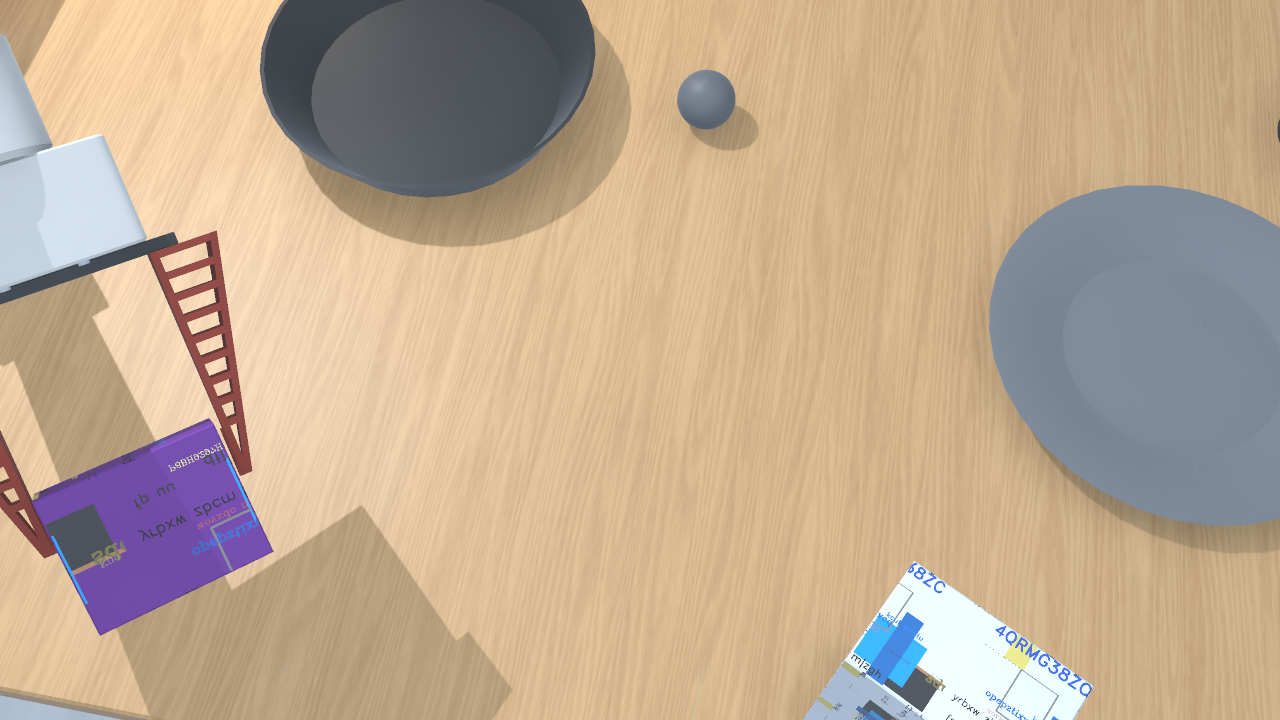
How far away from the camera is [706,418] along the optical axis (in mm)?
784

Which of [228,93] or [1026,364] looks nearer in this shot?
[1026,364]

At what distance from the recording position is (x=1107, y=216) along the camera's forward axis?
84.4cm

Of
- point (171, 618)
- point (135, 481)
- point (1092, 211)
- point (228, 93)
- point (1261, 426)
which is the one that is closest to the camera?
point (135, 481)

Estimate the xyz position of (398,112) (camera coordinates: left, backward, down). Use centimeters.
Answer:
(17.9, -89.0, -18.3)

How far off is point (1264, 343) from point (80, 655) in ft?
2.56

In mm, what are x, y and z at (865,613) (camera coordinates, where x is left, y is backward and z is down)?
(-136, -727, 153)

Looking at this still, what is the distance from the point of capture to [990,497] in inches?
30.00

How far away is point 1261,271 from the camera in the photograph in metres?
0.83

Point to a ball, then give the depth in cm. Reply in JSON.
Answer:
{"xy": [706, 99], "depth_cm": 85.6}

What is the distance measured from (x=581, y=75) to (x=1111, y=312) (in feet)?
1.33

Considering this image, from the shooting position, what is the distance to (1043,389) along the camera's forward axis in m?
0.78

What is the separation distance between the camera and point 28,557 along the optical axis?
2.413ft

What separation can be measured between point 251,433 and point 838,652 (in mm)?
395

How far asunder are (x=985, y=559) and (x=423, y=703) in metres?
0.35

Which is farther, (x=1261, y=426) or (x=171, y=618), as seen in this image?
(x=1261, y=426)

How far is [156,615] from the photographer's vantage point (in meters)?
0.72

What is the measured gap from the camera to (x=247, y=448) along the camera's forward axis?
0.58 metres
